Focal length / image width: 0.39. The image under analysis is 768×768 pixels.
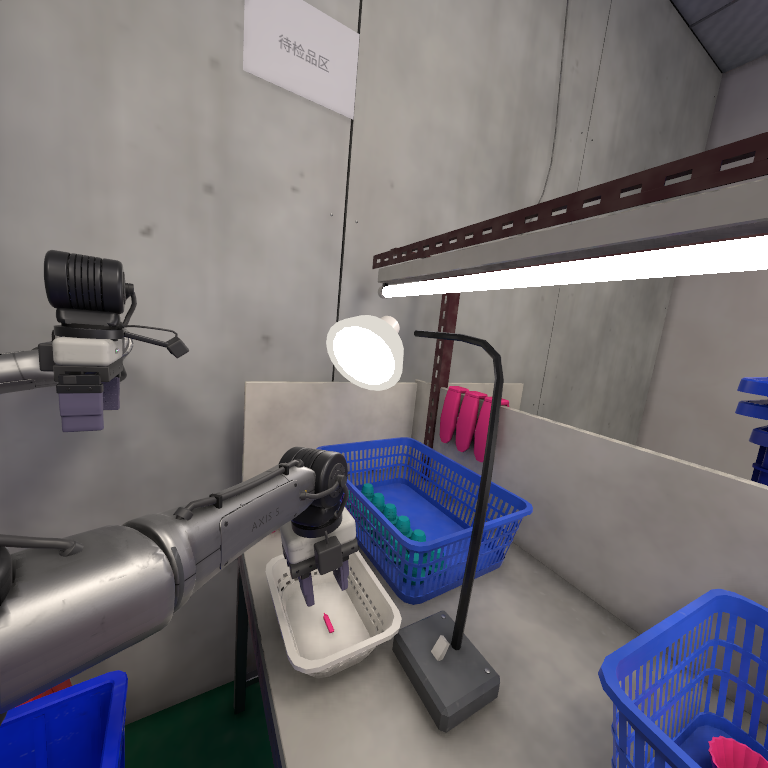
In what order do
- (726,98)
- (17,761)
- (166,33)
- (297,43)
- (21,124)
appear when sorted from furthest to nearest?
(726,98) → (297,43) → (166,33) → (21,124) → (17,761)

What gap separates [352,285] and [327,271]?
0.088m

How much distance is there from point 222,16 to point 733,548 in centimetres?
140.4

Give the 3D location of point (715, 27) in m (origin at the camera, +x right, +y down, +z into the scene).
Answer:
(1.654, -1.779, 1.625)

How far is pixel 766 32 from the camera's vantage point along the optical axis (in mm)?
1624

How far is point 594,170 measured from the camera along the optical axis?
148.7cm

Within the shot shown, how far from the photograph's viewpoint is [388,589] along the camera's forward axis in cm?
59.6

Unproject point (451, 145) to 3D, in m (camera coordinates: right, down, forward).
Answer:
(0.228, -0.804, 1.098)

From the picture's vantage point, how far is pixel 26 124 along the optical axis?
0.632 meters

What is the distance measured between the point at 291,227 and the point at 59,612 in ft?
3.017

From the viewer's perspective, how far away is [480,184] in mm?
1187

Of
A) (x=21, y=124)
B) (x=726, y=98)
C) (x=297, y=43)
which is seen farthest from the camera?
(x=726, y=98)

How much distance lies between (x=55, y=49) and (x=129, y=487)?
3.066 ft

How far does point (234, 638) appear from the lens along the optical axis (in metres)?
1.049

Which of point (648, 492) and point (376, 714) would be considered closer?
point (376, 714)

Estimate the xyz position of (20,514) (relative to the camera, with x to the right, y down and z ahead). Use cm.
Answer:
(-82.2, 29.5, 73.6)

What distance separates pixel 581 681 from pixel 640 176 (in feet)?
2.207

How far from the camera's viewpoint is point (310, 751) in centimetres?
36.0

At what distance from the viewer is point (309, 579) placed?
1.456ft

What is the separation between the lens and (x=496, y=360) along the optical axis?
1.769ft

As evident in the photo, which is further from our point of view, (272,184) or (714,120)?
(714,120)

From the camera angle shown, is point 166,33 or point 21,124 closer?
point 21,124

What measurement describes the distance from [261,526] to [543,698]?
0.455 m
